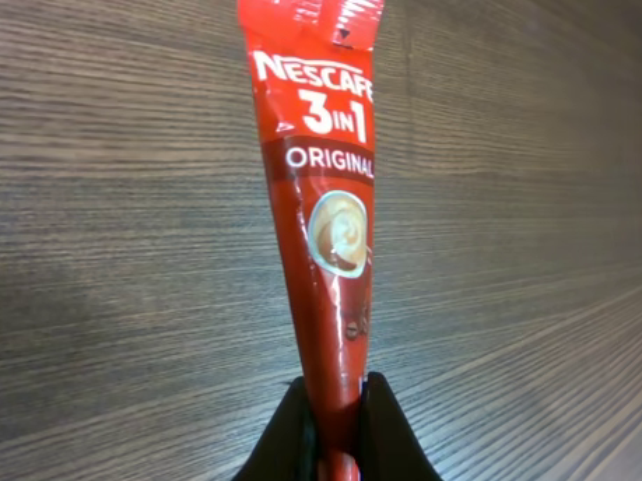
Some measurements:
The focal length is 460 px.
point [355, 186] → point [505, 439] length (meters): 0.292
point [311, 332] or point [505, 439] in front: point [311, 332]
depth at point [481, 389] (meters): 0.292
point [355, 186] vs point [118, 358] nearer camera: point [355, 186]
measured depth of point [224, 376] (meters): 0.191
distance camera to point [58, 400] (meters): 0.157
